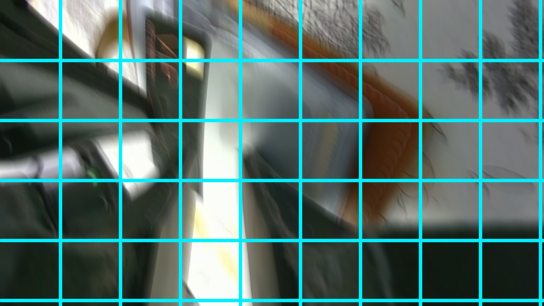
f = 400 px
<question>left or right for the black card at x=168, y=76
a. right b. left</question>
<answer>b</answer>
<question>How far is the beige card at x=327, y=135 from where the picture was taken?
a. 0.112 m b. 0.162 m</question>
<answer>a</answer>
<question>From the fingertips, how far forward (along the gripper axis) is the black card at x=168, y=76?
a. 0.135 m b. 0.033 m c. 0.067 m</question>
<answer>b</answer>
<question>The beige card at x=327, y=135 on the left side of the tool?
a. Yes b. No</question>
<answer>b</answer>
